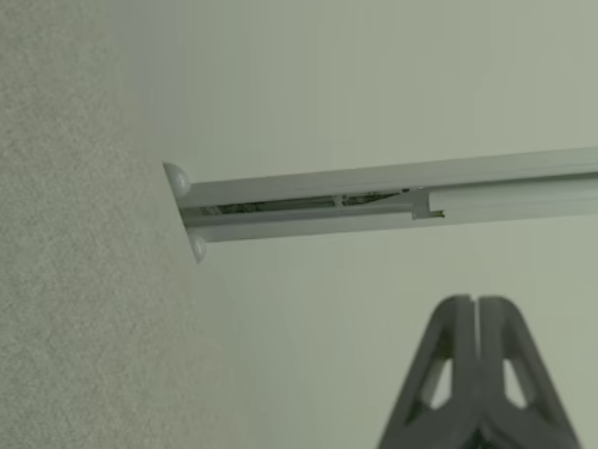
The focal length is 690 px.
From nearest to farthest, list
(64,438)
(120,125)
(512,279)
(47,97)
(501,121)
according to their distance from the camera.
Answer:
1. (64,438)
2. (47,97)
3. (120,125)
4. (501,121)
5. (512,279)

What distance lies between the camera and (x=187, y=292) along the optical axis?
421 millimetres

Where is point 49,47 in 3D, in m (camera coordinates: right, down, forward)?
(-0.096, -0.071, 0.316)

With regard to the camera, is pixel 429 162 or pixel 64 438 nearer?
pixel 64 438

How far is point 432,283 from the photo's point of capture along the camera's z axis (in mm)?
772

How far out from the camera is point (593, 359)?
782 mm

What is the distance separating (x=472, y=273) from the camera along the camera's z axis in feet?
2.487

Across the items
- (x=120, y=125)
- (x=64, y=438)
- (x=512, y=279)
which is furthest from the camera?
(x=512, y=279)

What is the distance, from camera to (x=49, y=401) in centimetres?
26.9

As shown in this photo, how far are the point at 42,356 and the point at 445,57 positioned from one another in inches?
19.94

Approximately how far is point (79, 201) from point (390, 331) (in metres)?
0.550

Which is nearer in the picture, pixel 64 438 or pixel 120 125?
pixel 64 438

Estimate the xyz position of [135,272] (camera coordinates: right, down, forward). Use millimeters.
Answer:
(-73, 23, 354)

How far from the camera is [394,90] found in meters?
0.694

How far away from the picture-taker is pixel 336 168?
0.744 m

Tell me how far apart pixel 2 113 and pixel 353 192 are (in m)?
0.504

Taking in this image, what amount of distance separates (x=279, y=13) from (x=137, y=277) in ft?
1.313

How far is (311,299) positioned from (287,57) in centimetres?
27.2

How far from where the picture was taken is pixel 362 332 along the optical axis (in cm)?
81.9

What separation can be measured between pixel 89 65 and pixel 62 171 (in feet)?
0.214

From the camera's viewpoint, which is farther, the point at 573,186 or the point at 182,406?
the point at 573,186

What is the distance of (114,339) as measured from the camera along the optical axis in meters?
0.322

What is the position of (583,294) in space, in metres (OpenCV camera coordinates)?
(0.324, 0.080, 0.747)
